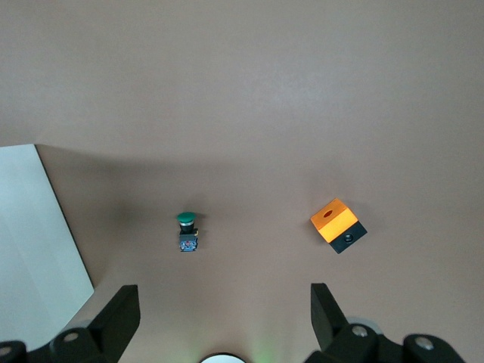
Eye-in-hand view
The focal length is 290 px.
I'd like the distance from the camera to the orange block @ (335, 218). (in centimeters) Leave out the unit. 55.3
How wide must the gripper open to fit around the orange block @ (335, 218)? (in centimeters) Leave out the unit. 7.2
